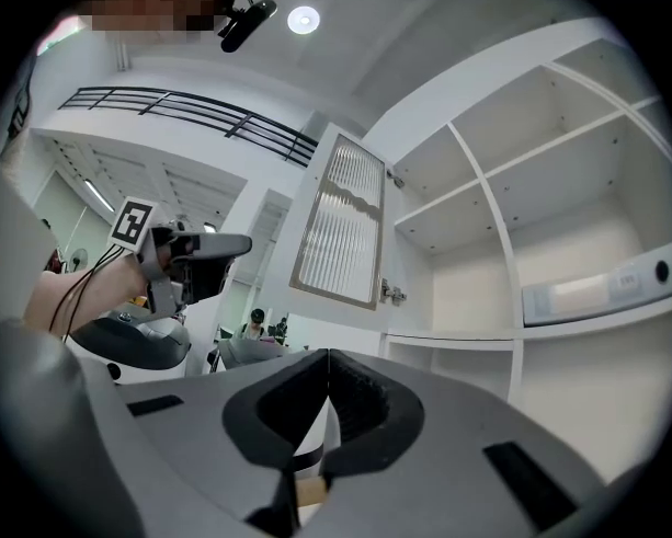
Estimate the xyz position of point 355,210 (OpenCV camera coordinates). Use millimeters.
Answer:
(53, -155, 424)

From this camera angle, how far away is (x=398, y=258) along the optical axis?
468mm

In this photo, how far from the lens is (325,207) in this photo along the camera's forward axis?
37.6cm

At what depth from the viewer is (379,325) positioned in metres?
0.375

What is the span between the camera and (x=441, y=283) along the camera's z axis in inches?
20.68

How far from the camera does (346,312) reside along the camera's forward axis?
13.38 inches

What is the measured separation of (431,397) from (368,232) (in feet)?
1.335

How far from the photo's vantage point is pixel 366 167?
50.2 centimetres

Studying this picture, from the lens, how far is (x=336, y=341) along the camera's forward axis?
38.21 inches

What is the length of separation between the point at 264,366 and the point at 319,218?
330 millimetres

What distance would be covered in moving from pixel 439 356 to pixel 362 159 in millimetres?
691

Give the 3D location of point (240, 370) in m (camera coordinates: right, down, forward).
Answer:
(-0.048, 0.051, 0.069)

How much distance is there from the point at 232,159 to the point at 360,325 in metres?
1.861

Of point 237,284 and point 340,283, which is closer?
point 340,283

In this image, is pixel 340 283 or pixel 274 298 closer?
pixel 274 298

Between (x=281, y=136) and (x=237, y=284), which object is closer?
(x=281, y=136)

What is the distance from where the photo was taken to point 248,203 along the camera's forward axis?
131.2 centimetres
